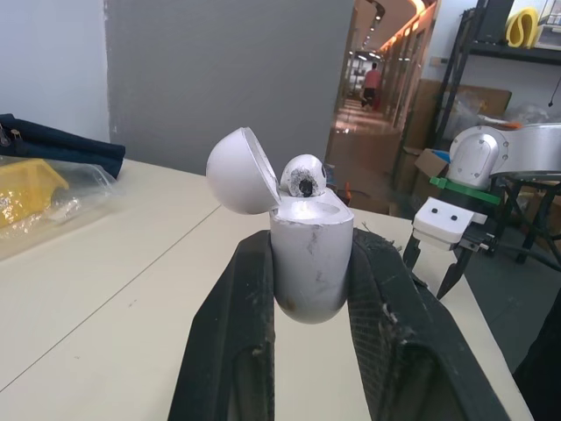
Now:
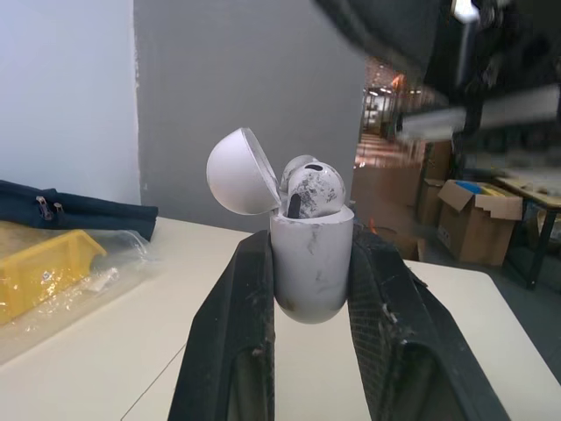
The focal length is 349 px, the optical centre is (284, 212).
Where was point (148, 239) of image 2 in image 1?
[114, 177]
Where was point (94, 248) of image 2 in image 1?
[55, 179]
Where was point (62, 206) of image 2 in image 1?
[20, 134]
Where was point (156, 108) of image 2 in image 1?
[128, 43]
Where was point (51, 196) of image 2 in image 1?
[8, 122]
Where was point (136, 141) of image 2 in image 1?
[106, 77]
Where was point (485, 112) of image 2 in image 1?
moved
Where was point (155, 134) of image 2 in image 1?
[127, 72]
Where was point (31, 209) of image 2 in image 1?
out of view
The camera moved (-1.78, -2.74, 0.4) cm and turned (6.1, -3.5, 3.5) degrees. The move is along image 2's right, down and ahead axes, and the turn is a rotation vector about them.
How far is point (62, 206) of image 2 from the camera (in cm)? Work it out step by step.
Same point in image 1: (20, 134)
Lens distortion: too large to triangulate
Depth: about 50.3 cm
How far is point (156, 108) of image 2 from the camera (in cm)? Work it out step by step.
Same point in image 1: (128, 43)
Lens distortion: small
With the camera's turn undone = (128, 43) rotated by (-6.1, 3.5, -3.5) degrees = (151, 99)
Disparity in y = 99 - 108 = -9 px, too small to triangulate
Depth: about 82.2 cm
